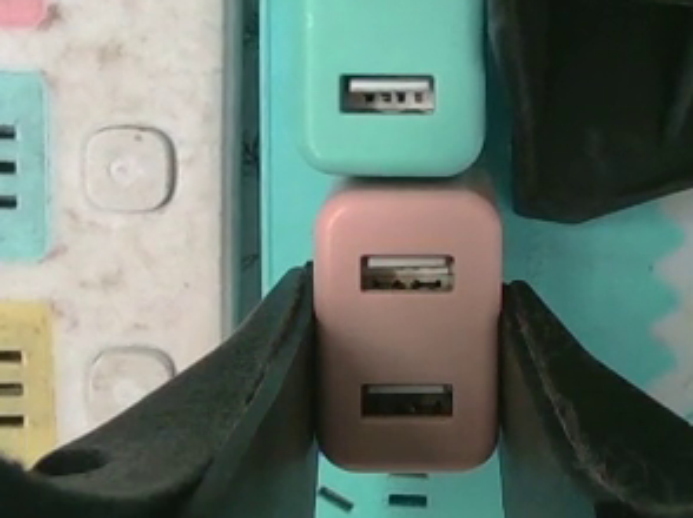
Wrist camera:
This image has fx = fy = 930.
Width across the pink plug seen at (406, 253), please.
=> 2.4 cm
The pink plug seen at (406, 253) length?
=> 4.0 cm
